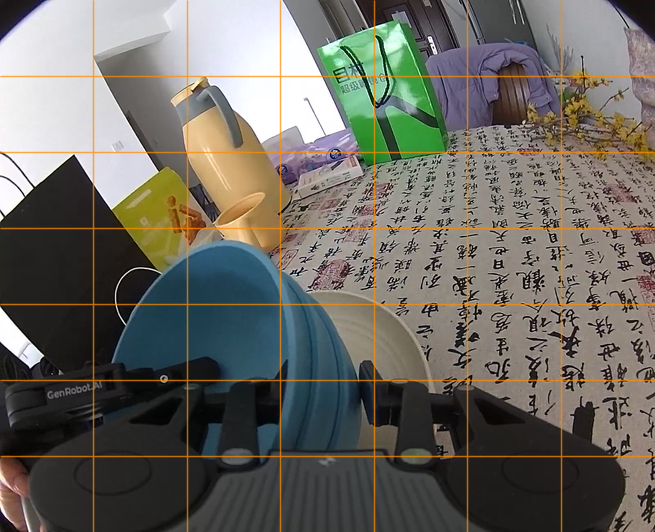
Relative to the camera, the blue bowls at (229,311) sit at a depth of 0.177 m.
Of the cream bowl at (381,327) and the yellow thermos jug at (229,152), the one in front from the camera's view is the cream bowl.
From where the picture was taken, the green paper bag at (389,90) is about 0.444 m away.
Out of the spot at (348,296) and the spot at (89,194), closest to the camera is the spot at (348,296).
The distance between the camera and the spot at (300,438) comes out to 0.082 m.
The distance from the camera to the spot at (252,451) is 0.058 m.
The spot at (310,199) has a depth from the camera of 0.555 m.
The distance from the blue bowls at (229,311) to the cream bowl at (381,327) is 0.103 m.
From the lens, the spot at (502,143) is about 0.439 m away.
